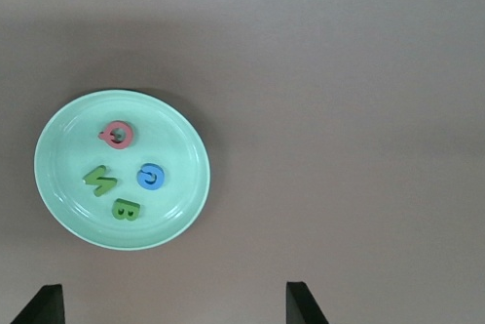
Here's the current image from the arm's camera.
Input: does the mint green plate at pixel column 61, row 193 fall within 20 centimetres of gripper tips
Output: No
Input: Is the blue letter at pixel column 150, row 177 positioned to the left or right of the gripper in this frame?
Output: left
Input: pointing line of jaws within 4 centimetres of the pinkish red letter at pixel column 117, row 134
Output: No
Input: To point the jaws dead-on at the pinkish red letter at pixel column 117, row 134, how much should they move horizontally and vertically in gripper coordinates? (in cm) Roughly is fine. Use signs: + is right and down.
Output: -8, -5
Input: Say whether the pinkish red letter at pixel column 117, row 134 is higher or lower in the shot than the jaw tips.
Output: Higher
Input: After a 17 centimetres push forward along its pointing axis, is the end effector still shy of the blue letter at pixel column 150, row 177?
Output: Yes
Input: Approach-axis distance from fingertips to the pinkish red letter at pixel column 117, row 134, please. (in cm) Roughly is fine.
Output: 28
